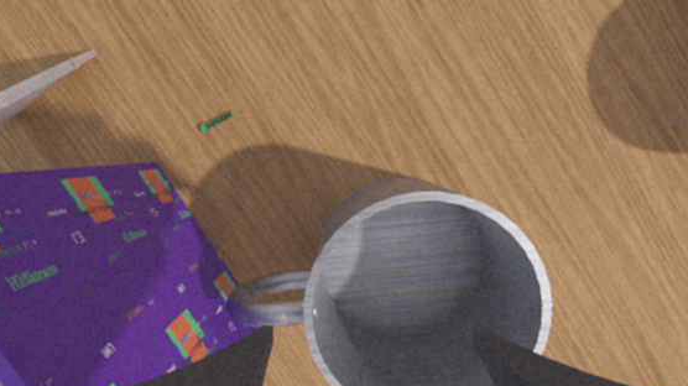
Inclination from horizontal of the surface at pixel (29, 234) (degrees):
90 degrees
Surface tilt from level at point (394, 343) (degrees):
89 degrees
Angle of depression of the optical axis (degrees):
85 degrees
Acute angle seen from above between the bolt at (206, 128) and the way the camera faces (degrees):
59 degrees
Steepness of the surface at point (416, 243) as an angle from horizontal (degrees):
0 degrees
